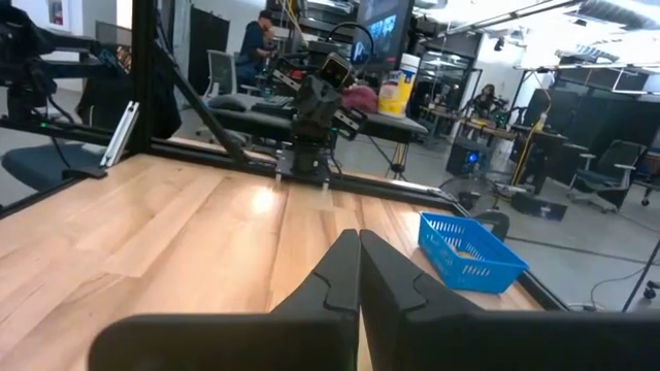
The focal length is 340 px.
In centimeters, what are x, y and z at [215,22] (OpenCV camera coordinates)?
(-166.3, -245.1, 492.0)

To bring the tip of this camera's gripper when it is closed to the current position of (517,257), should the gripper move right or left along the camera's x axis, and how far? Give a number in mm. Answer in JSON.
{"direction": "right", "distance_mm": 265}

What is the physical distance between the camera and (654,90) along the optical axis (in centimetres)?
466.0

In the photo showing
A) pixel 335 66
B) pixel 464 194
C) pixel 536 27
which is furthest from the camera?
pixel 536 27

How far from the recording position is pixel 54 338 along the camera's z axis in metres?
0.270

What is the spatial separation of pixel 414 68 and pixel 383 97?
0.457ft

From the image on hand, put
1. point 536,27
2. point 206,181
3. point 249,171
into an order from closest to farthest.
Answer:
point 206,181, point 249,171, point 536,27

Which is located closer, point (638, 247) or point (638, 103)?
point (638, 247)

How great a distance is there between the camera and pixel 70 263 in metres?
0.356

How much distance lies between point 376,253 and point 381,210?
2.078ft

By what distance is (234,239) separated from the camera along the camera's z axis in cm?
47.6

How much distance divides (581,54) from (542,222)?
8.944 feet

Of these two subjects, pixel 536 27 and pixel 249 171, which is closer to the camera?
pixel 249 171

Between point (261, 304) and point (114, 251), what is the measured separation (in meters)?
0.188

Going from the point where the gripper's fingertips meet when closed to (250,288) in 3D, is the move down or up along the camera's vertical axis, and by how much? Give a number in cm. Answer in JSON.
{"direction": "down", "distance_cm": 9.7}

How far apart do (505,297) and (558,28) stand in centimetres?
584.0

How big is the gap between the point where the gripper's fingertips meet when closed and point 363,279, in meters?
0.021

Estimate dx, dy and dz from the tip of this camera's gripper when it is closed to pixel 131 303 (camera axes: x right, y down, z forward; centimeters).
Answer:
(-20.1, 9.4, 21.3)

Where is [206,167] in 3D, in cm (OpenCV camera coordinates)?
(-26.3, -4.3, 72.9)

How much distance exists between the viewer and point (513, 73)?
16.719 feet

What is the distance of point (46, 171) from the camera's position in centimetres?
146.7

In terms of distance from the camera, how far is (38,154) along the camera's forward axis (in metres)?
1.597

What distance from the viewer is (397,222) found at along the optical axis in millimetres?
668

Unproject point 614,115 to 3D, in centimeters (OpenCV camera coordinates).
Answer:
(419.2, -104.4, 482.8)

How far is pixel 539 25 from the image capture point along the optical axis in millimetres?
4843

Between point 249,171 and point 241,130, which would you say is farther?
point 241,130

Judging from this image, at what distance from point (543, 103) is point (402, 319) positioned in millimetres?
5637
